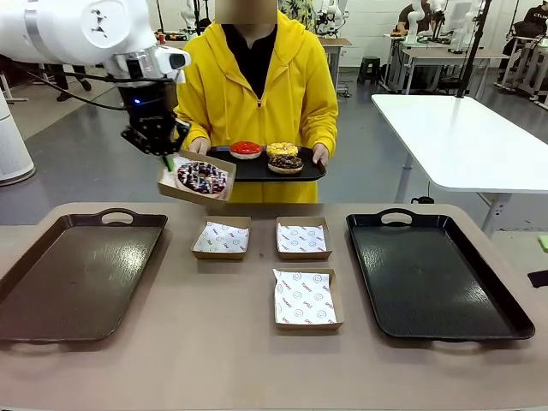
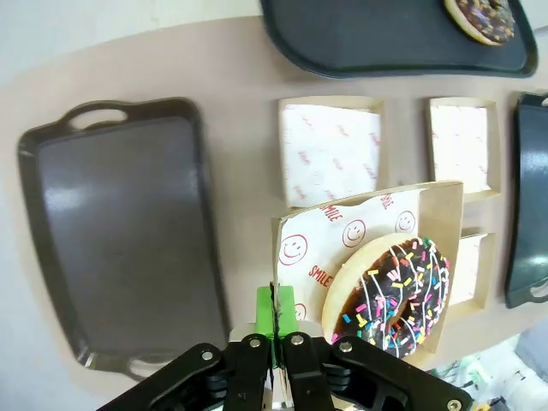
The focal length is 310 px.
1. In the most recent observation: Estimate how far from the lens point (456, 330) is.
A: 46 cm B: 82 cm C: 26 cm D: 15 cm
A: 46 cm
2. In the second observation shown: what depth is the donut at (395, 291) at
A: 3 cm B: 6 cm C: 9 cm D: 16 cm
D: 16 cm
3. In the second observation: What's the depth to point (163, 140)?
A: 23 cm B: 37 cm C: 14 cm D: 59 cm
B: 37 cm
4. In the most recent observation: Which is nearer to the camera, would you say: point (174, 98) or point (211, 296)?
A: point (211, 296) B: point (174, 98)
B: point (174, 98)
